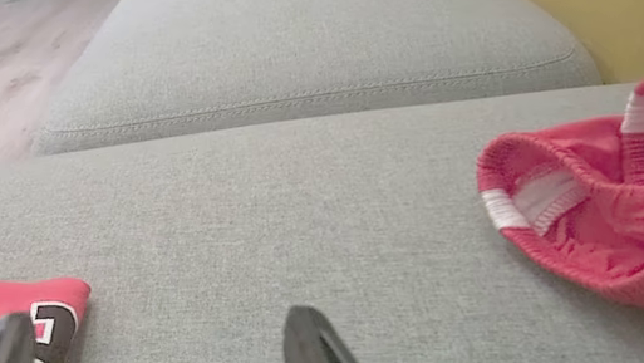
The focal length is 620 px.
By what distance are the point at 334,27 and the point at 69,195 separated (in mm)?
398

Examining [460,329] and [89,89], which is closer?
[460,329]

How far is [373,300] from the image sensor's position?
24.7 centimetres

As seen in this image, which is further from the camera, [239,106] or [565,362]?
[239,106]

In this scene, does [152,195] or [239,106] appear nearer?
[152,195]

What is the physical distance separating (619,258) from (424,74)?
1.238ft

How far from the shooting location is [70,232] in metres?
0.300

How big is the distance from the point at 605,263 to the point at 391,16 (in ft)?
1.571

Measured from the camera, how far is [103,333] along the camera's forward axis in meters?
0.231

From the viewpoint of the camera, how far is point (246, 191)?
332 millimetres

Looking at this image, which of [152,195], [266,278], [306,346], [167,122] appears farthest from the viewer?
[167,122]

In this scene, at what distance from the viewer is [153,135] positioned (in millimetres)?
594

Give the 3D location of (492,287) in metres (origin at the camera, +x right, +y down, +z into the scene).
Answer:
(0.063, 0.041, 0.255)

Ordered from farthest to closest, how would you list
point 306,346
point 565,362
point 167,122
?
point 167,122 → point 565,362 → point 306,346

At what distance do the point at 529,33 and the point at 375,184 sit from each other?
0.385 m

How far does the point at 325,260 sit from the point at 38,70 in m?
2.055

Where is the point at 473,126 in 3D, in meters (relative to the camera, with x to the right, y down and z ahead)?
(0.084, -0.030, 0.402)

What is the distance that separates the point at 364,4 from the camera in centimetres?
73.1

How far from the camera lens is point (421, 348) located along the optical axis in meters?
0.226

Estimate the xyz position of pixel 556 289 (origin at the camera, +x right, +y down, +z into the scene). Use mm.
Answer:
(84, 41, 254)

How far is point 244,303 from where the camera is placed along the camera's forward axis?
24.6 cm

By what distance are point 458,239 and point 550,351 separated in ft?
0.226

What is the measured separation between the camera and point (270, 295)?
25.0 centimetres
